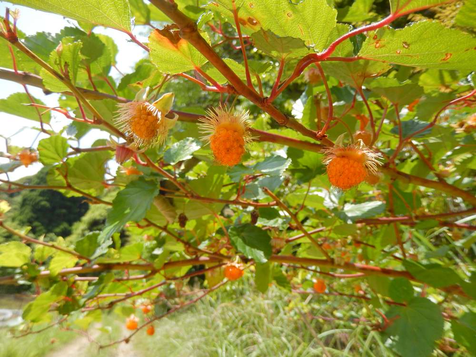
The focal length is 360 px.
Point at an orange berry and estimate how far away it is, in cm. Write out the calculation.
Position in the image: (345, 173)
Endpoints: (327, 171), (366, 174)
Apparent size = √((366 - 327)² + (174 - 171)²) = 39 px
Physical size ≈ 1.3 cm
Depth = focal length · physical size / apparent size = 360 · 1.3 / 39 = 12.0 cm
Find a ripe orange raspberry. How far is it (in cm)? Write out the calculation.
Position in the image: (146, 119)
Endpoints: (118, 124), (176, 114)
Apparent size = √((176 - 118)² + (124 - 114)²) = 59 px
Physical size ≈ 1.9 cm
Depth = focal length · physical size / apparent size = 360 · 1.9 / 59 = 11.6 cm
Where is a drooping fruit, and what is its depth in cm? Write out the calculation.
Position in the image: (226, 134)
Endpoints: (219, 107), (234, 164)
Apparent size = √((234 - 219)² + (164 - 107)²) = 59 px
Physical size ≈ 1.9 cm
Depth = focal length · physical size / apparent size = 360 · 1.9 / 59 = 11.6 cm
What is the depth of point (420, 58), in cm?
9.5
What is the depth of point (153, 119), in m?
0.115
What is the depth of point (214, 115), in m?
0.121
